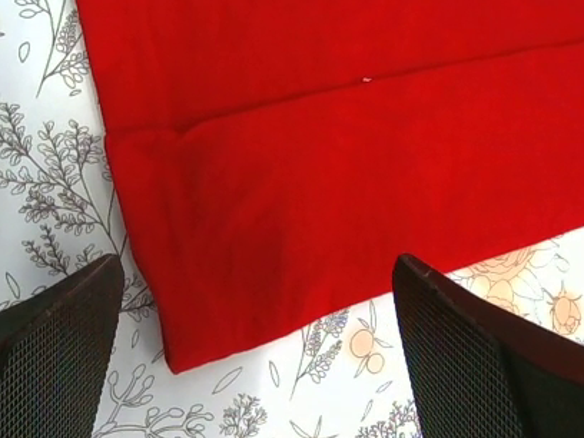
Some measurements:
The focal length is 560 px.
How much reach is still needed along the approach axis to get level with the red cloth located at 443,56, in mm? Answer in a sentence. The forward distance from the fingertips along the tool axis to the red cloth located at 443,56 is 110 millimeters.
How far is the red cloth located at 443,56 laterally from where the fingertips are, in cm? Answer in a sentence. The side-to-side move that centers the gripper on the red cloth located at 443,56 is 7.5 centimeters right.
